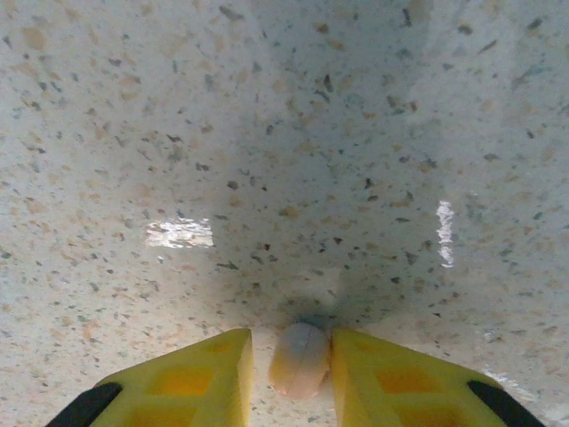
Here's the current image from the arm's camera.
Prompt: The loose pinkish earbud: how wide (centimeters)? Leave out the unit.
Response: 1.5

